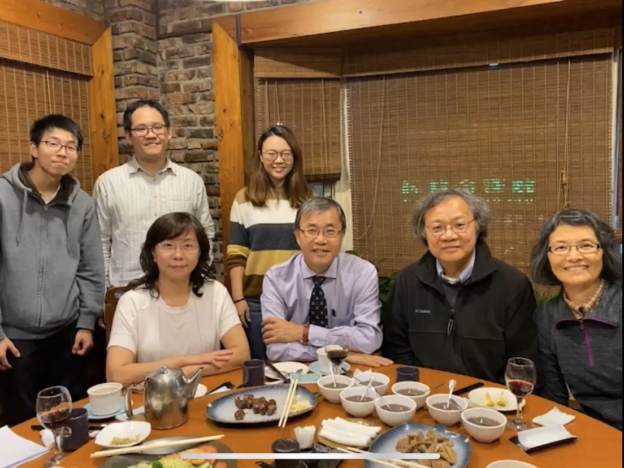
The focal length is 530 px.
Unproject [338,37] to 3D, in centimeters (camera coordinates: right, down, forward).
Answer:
(17, -126, 341)

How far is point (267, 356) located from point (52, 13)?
8.33 ft

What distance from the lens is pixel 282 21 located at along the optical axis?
3.38 m

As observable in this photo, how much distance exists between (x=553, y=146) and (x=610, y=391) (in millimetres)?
1851

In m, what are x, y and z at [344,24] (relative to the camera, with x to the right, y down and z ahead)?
(0.20, -1.29, 3.27)

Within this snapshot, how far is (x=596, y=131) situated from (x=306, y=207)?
201cm

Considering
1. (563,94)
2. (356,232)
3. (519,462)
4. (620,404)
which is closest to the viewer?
(519,462)

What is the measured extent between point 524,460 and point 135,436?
986mm

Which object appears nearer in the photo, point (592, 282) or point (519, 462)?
point (519, 462)

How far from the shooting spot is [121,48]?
12.0ft

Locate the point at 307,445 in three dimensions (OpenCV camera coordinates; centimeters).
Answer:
(-1, 52, 131)

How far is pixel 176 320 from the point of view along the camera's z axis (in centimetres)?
209

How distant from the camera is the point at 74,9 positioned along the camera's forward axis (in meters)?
3.49

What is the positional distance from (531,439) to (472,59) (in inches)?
103

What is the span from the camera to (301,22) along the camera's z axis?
3346mm

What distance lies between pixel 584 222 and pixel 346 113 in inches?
85.3

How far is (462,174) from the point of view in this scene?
351cm

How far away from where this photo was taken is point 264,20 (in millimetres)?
3428

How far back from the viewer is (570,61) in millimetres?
3195

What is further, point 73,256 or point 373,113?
point 373,113

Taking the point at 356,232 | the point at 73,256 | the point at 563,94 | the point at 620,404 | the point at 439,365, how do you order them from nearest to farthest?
1. the point at 620,404
2. the point at 439,365
3. the point at 73,256
4. the point at 563,94
5. the point at 356,232

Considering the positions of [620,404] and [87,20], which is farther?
[87,20]

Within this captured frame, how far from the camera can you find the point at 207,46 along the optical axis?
3.68 m
